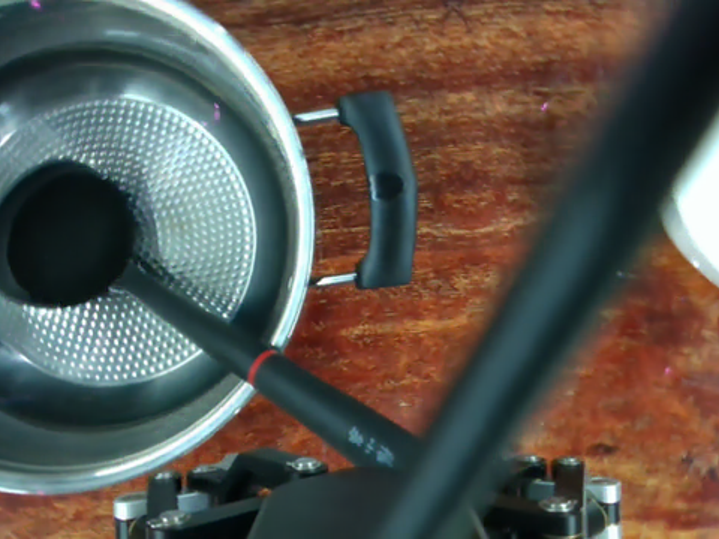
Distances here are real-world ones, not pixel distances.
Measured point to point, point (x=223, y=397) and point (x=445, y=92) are 252 mm apart.
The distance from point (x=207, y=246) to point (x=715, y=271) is 310 mm.
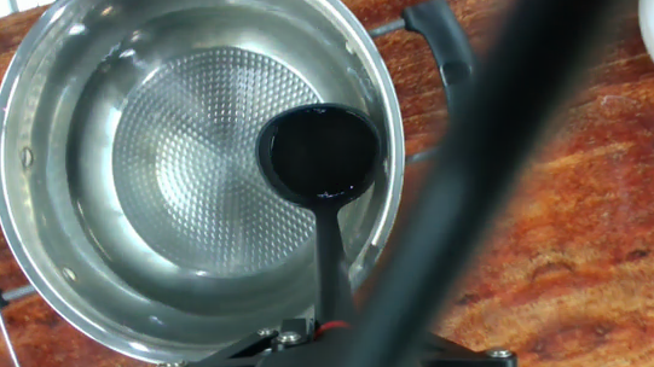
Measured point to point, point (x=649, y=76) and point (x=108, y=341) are 476 mm apart.
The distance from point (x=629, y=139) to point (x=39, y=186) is 478 mm.
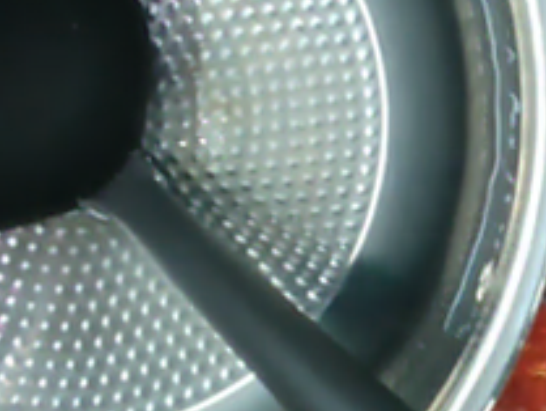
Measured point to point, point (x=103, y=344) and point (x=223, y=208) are 54 mm apart.
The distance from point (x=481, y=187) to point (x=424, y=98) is 41 mm.
